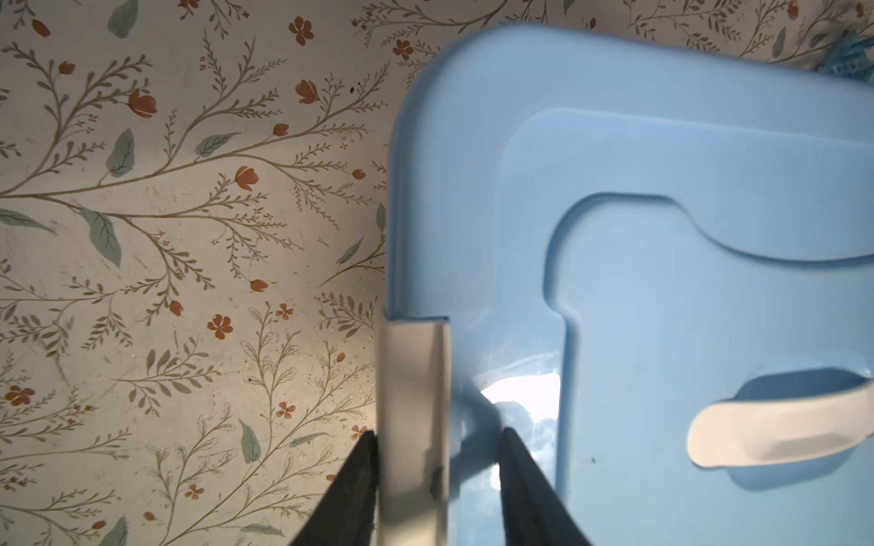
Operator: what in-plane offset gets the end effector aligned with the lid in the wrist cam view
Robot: Right 63 millimetres / up 65 millimetres
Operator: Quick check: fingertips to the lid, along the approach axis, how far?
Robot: Roughly 34 millimetres
